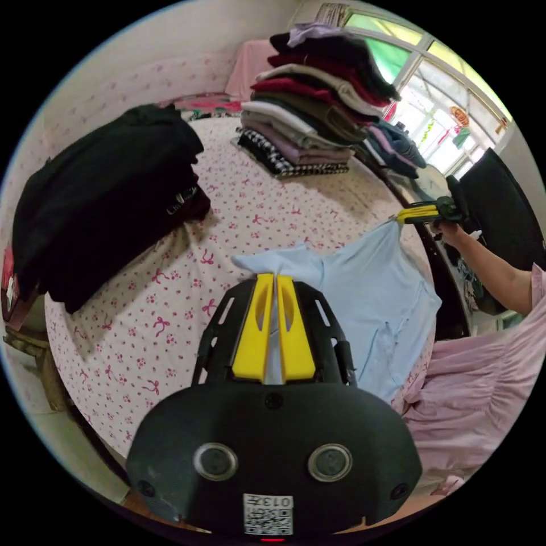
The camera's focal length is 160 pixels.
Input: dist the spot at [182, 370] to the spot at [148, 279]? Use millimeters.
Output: Somewhere around 148 mm.
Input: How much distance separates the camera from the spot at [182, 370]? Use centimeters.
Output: Roughly 17.8 cm.
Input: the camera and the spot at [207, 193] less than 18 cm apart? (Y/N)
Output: N
